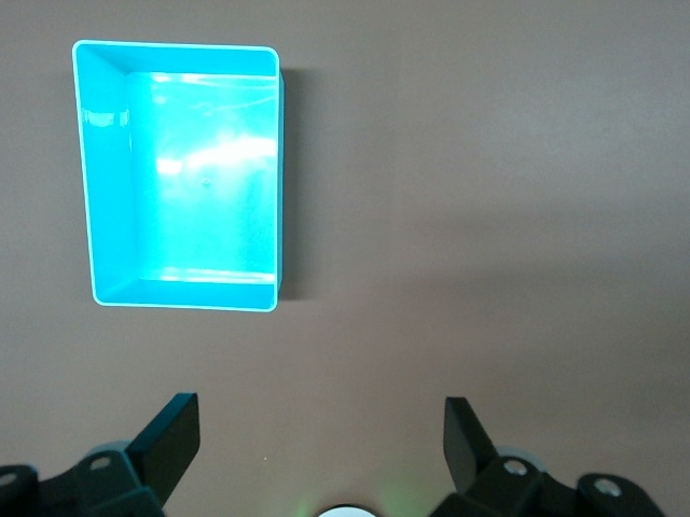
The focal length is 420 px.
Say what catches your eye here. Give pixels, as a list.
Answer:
- teal bin [283,173]

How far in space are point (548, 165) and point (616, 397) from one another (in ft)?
1.313

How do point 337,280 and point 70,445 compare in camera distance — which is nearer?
point 337,280

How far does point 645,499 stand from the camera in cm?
9.3

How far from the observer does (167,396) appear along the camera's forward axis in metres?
0.674

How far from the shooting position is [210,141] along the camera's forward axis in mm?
596

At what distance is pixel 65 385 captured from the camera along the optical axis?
0.670m

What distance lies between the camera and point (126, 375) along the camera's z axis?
2.188ft

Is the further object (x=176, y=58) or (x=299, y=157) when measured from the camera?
(x=299, y=157)

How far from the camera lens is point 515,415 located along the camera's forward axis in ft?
2.245

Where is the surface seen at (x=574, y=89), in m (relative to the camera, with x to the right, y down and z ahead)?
(0.318, -0.244, 0.583)

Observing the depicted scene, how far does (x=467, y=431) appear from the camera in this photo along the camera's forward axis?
12.5cm

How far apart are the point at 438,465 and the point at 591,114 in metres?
0.598

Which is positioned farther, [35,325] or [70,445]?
[70,445]

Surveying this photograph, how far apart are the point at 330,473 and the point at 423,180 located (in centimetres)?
50.6

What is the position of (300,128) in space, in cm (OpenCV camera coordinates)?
(-6.8, -19.1, 59.2)

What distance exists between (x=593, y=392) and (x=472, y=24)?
59.6 centimetres

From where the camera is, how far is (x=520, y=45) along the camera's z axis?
571mm
